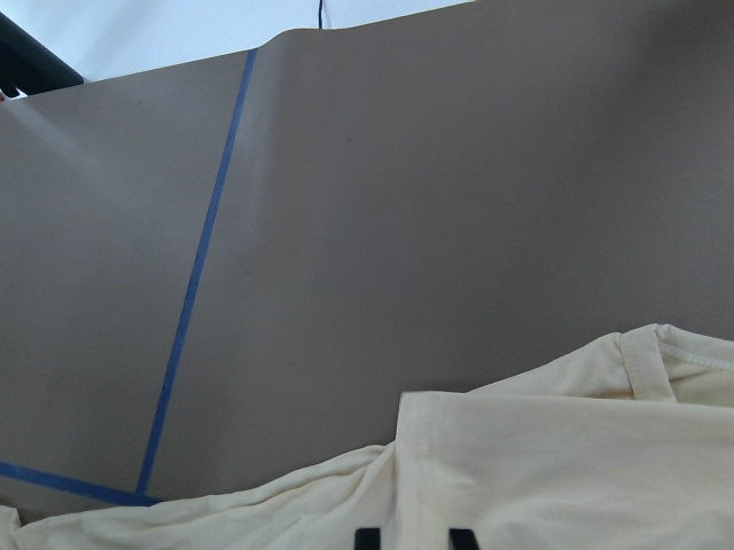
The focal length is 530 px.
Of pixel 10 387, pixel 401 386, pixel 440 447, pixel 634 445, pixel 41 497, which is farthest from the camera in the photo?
pixel 10 387

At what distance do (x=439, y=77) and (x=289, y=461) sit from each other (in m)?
0.299

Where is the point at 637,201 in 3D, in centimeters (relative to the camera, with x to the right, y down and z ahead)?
(16.1, -4.3, 31.7)

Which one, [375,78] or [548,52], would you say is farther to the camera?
[375,78]

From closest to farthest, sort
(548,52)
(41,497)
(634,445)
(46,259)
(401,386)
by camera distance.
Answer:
1. (634,445)
2. (401,386)
3. (548,52)
4. (41,497)
5. (46,259)

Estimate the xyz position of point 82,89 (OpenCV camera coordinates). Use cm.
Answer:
(-32.1, -20.6, 59.3)

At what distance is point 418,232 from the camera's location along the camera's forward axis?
367mm

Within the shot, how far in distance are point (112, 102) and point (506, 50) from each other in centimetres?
41.0

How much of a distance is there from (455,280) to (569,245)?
7.2 centimetres

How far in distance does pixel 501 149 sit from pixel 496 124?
0.071 ft

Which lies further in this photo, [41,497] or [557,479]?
[41,497]

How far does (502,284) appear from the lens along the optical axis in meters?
0.332

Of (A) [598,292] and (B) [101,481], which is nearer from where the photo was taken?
(A) [598,292]

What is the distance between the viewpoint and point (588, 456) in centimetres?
27.7

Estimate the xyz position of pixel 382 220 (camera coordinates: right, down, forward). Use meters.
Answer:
(0.010, -0.038, 0.382)

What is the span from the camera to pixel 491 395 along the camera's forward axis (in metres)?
0.306

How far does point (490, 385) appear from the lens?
0.310 m

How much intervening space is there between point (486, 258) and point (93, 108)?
47.0 centimetres

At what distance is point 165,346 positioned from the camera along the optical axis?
1.371 ft

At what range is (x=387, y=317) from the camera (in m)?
0.354

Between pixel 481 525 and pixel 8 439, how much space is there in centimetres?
40.2

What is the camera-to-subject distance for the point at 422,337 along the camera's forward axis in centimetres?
34.0

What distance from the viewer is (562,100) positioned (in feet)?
1.178
